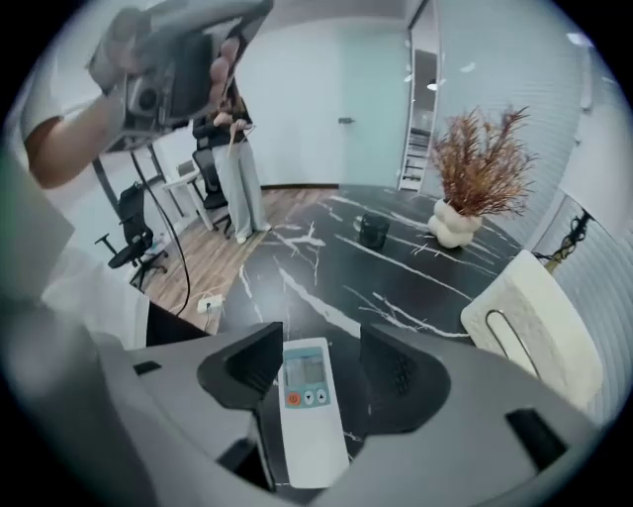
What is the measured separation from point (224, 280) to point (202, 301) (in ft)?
0.852

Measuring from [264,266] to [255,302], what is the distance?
2.94 inches

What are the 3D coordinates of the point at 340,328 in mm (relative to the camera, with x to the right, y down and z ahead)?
(27, 101, 185)

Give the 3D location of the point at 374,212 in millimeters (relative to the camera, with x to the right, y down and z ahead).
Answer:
(149, -110, 391)

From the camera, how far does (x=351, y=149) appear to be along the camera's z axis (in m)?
1.822

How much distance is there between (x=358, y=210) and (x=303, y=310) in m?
0.309

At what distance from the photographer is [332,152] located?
75.84 inches

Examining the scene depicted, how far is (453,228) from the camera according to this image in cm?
24.2

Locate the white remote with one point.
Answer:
(309, 417)

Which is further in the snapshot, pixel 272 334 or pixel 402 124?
pixel 402 124

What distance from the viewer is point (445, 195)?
0.237m

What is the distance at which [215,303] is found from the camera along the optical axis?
101.6 cm

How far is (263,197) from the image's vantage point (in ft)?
7.689

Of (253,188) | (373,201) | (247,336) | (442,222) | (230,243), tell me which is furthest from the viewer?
(230,243)

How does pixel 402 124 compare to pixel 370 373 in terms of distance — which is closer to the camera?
pixel 370 373

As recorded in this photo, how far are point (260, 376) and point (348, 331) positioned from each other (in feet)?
0.460

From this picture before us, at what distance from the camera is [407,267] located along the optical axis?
24.7 centimetres

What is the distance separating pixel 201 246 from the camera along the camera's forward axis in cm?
158.7
